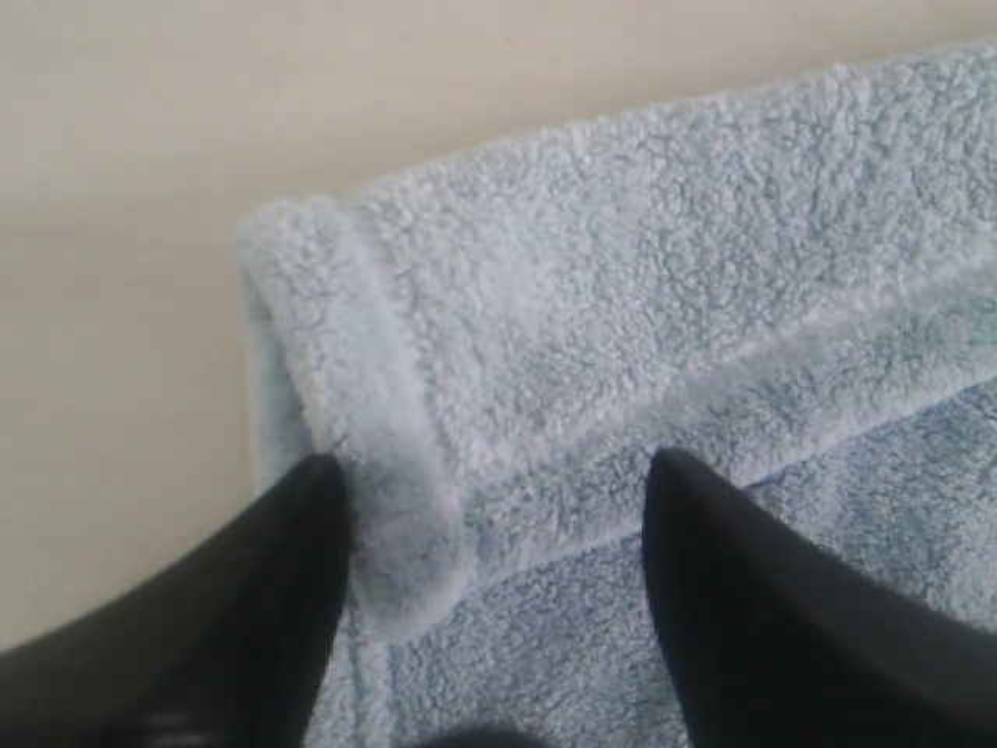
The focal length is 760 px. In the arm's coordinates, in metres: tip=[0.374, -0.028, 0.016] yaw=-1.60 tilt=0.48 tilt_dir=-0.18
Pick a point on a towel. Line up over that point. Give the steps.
Towel: pixel (745, 279)
Going straight down, the gripper lands at: (499, 532)
Error right in the picture ~ 0.048 m
Error up in the picture ~ 0.046 m
Picture right, in the arm's axes = (cos(yaw), sin(yaw)) = (cos(-1.60), sin(-1.60)) = (-0.029, -1.000)
Picture up, in the arm's axes = (-sin(yaw), cos(yaw)) = (1.000, -0.029)
Move = error right * picture right + error up * picture up = 0.048 * (-0.029, -1.000) + 0.046 * (1.000, -0.029) = (0.045, -0.049) m
New position = tip + move = (0.374, -0.028) + (0.045, -0.049) = (0.419, -0.077) m
Distance to move = sqrt(0.045**2 + (-0.049)**2) = 0.067 m
Lined up before the move (within 0.02 m)? 0.067 >= 0.02, so no
